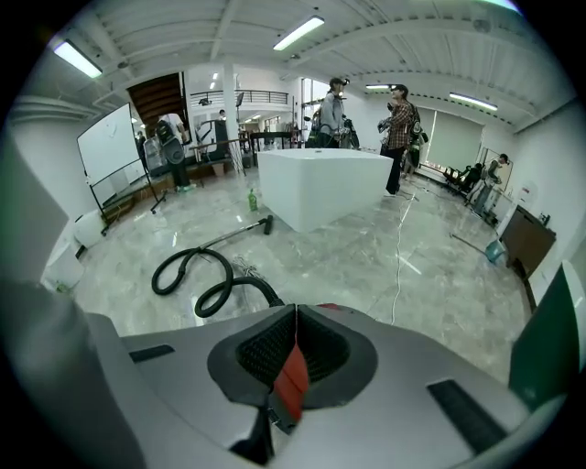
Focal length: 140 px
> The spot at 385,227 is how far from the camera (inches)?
47.6 in.
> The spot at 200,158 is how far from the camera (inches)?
110.6 in.
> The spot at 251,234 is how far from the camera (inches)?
44.5 in.
